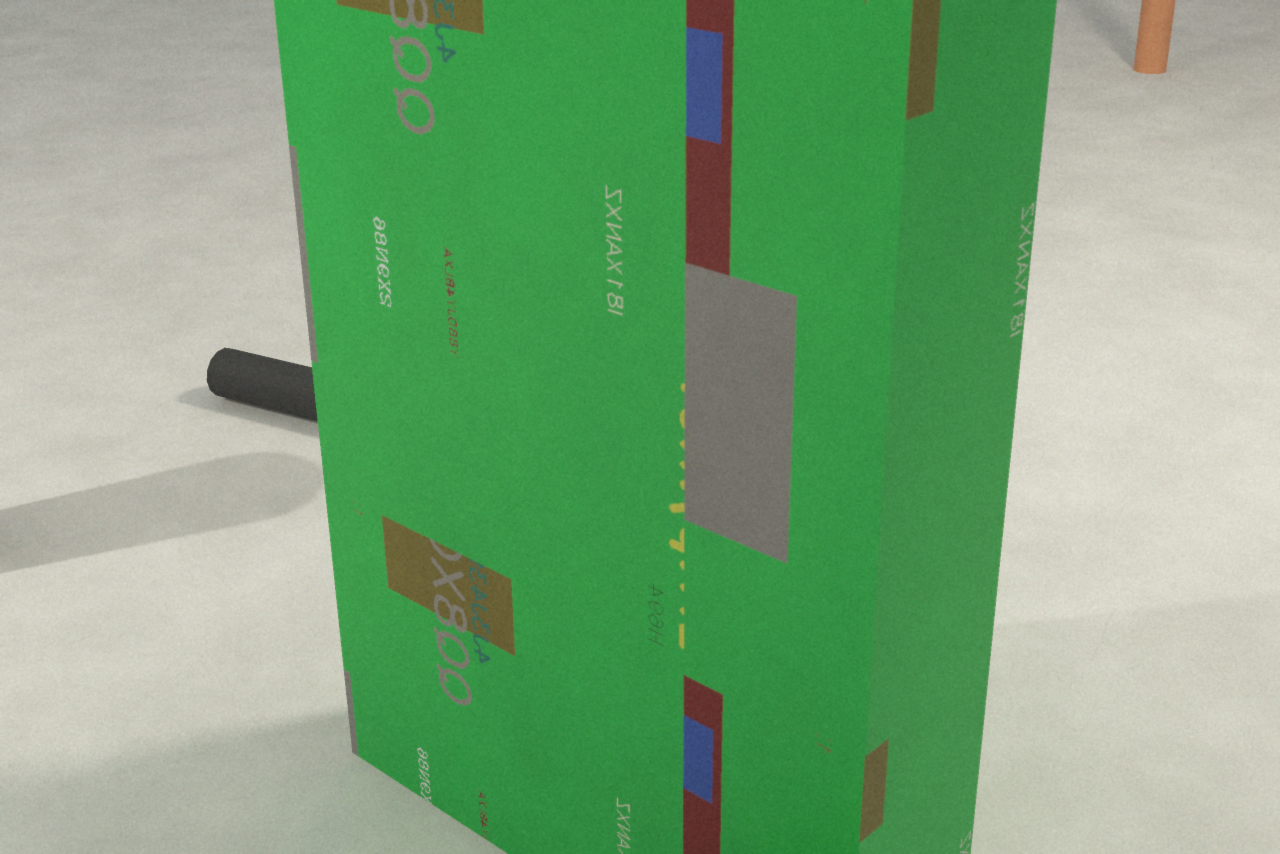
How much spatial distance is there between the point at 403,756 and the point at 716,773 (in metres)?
0.15

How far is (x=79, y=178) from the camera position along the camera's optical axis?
1.16 meters

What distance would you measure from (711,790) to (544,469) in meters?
0.10

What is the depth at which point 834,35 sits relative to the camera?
320 mm

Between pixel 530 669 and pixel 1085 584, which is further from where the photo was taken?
pixel 1085 584

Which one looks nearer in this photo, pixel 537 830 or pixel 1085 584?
pixel 537 830

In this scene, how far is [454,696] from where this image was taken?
495 millimetres

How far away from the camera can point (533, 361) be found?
41.7 centimetres

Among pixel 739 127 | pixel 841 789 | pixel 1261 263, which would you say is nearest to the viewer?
pixel 739 127

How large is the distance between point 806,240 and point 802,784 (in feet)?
0.46

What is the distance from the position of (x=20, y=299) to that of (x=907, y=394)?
0.73 m

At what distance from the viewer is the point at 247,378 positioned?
0.79 m

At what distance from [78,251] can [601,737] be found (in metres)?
0.69

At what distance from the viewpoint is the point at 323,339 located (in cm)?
48.0

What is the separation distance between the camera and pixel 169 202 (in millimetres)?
1108

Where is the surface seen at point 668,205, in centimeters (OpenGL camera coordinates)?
(0.6, 5.0, -36.6)

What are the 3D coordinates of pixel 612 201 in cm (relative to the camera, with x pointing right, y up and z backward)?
(-0.6, 5.3, -37.8)

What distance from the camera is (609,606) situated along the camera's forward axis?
1.406 ft

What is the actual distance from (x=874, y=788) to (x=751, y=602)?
5.3 cm

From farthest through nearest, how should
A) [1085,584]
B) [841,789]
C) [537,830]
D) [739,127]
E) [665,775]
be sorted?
[1085,584], [537,830], [665,775], [841,789], [739,127]

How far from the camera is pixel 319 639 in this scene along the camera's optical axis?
61.6 centimetres

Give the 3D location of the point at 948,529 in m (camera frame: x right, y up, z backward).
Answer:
(0.072, -0.024, -0.379)

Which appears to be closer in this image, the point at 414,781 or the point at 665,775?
the point at 665,775
